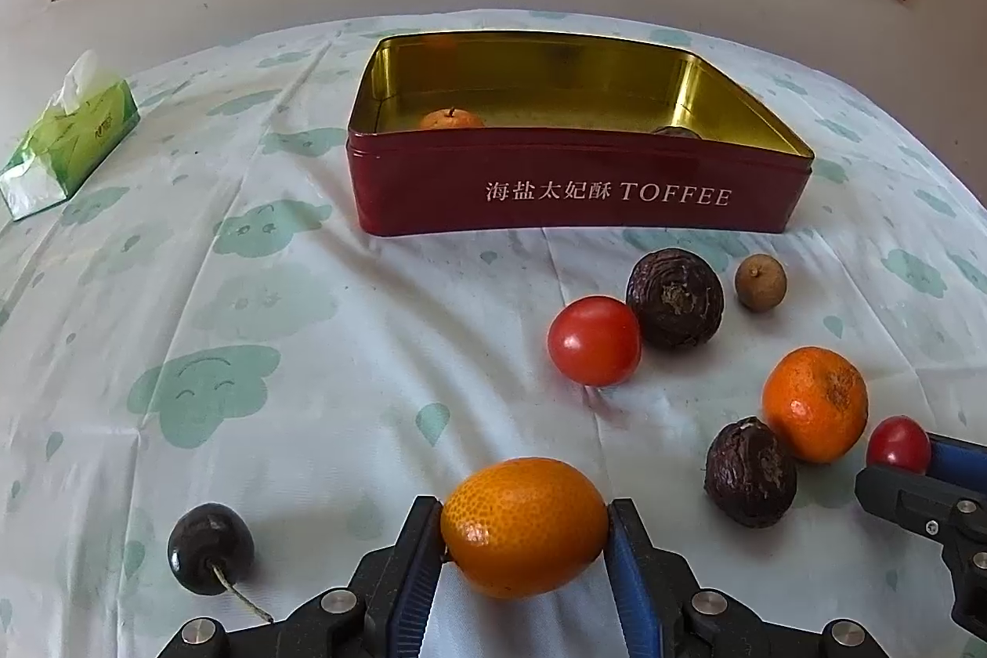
### Measured horizontally, which is nearer the right border of the photo: the dark stemmed cherry at (209, 548) or the smooth oval orange kumquat-like fruit at (523, 526)?
the smooth oval orange kumquat-like fruit

### Would the dark stemmed cherry at (209, 548) be in the half of this photo touching the neighbouring image if the neighbour went on the left?
yes

